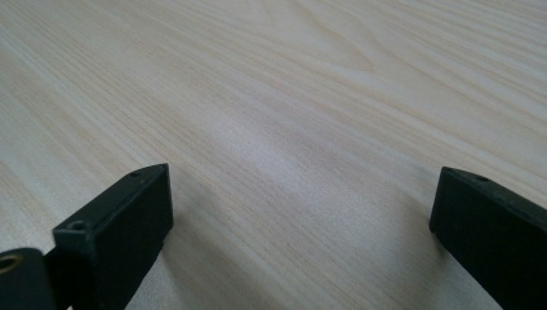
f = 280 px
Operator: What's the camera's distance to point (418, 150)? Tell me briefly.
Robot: Around 0.114 m.
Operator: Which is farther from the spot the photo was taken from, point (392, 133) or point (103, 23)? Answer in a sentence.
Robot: The more distant is point (103, 23).
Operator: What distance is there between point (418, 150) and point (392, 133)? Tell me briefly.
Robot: approx 0.012 m
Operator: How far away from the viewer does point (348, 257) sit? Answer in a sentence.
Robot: The camera is 0.095 m from point (348, 257).
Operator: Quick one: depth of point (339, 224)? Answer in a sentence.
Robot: I'd say 0.101 m.
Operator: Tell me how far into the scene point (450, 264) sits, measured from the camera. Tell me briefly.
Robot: 0.094 m or so.
